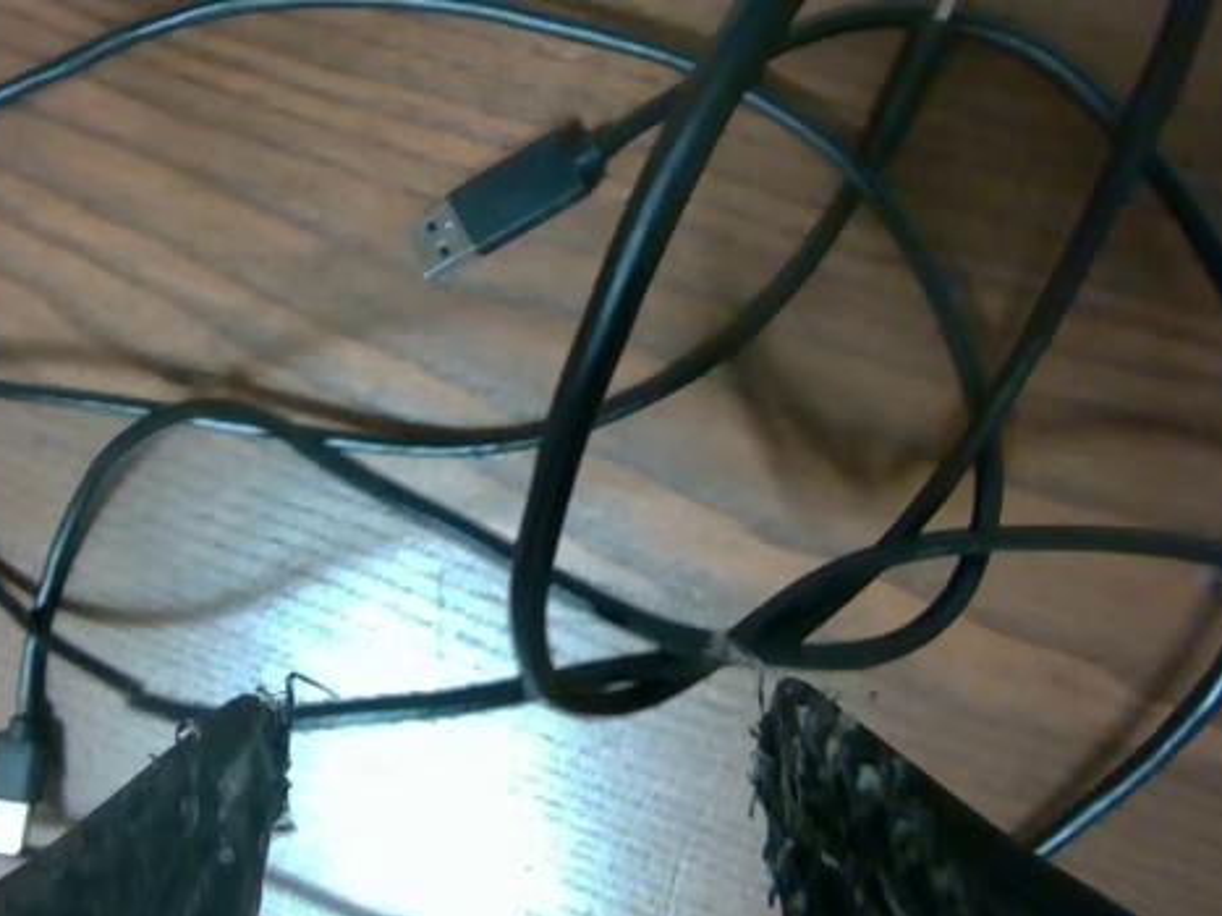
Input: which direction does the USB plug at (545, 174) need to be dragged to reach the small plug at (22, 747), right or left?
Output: Left.
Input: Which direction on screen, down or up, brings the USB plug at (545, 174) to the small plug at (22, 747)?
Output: Down.
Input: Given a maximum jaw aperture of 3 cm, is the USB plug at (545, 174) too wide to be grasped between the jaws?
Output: No.
